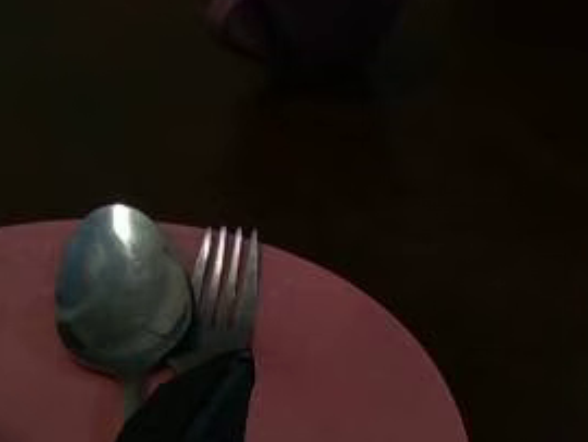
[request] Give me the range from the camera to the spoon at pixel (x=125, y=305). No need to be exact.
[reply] Approximately 24 cm.
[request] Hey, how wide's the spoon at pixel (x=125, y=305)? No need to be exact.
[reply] Approximately 4 cm.
